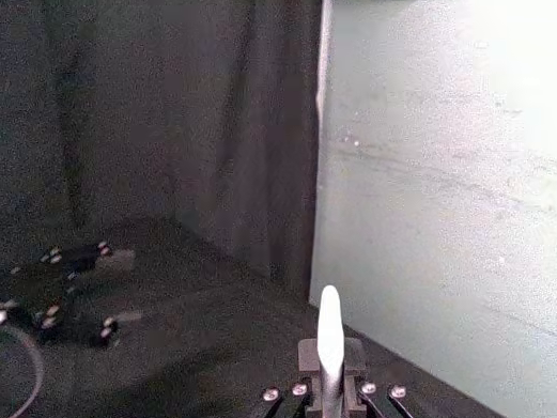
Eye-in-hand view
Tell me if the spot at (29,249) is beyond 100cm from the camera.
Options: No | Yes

No

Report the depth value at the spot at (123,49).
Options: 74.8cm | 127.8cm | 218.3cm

74.8cm

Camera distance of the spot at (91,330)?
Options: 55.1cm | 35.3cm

35.3cm

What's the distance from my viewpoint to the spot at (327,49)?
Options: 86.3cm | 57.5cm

86.3cm

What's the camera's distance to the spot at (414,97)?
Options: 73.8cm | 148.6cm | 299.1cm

73.8cm

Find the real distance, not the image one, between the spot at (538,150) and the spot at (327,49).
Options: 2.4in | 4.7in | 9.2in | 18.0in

18.0in

